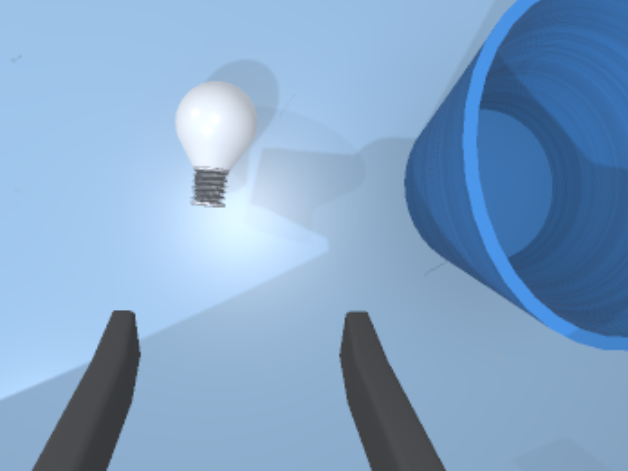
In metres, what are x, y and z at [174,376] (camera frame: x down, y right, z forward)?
(0.050, -0.048, 0.207)

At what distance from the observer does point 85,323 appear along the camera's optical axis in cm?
20.3

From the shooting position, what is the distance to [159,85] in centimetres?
20.5

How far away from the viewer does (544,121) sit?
206 millimetres

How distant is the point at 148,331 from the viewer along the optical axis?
0.206 metres

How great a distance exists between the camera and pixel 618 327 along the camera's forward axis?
0.132 metres

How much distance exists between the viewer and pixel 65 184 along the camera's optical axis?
7.94 inches

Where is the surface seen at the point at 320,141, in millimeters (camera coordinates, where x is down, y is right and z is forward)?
(-33, 2, 212)

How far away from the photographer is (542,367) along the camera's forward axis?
0.222m

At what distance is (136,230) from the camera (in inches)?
8.06

